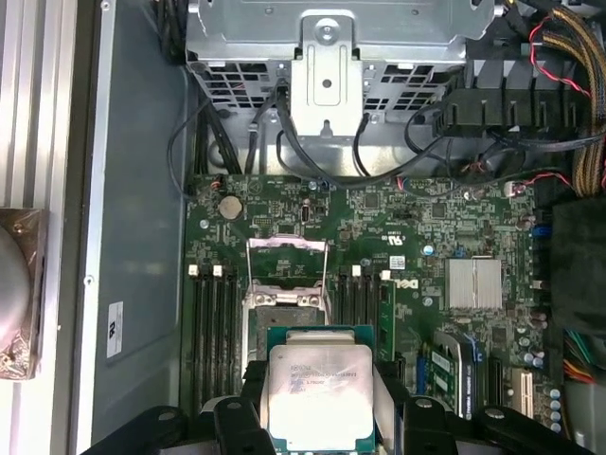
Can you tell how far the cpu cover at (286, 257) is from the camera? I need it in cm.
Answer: 32.6
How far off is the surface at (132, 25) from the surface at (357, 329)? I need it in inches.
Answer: 8.3
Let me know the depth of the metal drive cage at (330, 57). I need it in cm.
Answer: 25.3
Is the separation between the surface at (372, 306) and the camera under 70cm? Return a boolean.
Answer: True
